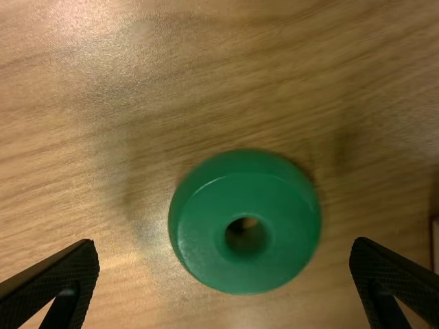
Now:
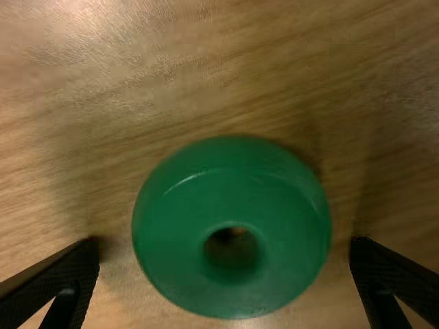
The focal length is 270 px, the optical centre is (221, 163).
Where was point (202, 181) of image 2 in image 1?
[225, 182]
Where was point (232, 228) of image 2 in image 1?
[245, 221]
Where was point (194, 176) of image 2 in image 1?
[218, 178]
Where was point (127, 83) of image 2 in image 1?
[169, 109]
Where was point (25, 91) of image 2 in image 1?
[92, 114]
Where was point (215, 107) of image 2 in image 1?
[233, 128]
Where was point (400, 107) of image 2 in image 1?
[373, 130]
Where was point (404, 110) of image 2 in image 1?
[376, 131]
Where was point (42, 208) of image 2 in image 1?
[93, 205]
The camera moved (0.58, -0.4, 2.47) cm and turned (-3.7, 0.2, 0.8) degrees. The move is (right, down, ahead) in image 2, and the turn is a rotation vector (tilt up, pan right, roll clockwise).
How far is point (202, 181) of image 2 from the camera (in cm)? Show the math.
Match in image 1: (225, 182)
Lens distortion: small
Without the rotation = (225, 182) rotated by (3.7, -0.2, -0.8) degrees = (224, 164)
Shift in x = 224 − 202 = 22 px
Pixels from centre = 224 − 221 = 3 px
Depth = (focal length × move right − pixels from centre × move ahead) ÷ shift = (270 × 0.58 − 3 × 2.47) ÷ 22 = (156.6 − 7.41) ÷ 22 = 149.19 ÷ 22 = 6.8 cm
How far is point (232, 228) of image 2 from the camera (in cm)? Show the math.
Match in image 1: (245, 221)
Lens distortion: small
Without the rotation = (245, 221) rotated by (3.7, -0.2, -0.8) degrees = (244, 203)
Shift in y = 203 − 228 = -25 px
Pixels from centre = 203 − 163 = 40 px
Depth = (focal length × move down − pixels from centre × move ahead) ÷ shift = (270 × (-0.4) − 40 × 2.47) ÷ (-25) = (-108 − 98.8) ÷ (-25) = -206.8 ÷ (-25) = 8.3 cm
